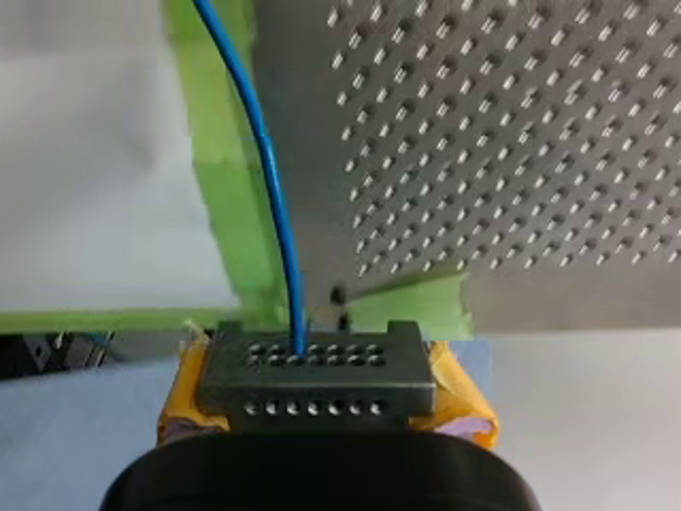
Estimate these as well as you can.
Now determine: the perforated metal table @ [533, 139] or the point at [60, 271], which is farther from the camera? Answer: The point at [60, 271].
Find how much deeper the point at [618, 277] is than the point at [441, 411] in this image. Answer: 29.3 cm.
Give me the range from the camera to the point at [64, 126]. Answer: 35.7 cm.
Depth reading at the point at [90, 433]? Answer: 48.6 cm.
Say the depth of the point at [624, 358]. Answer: 48.0 cm.
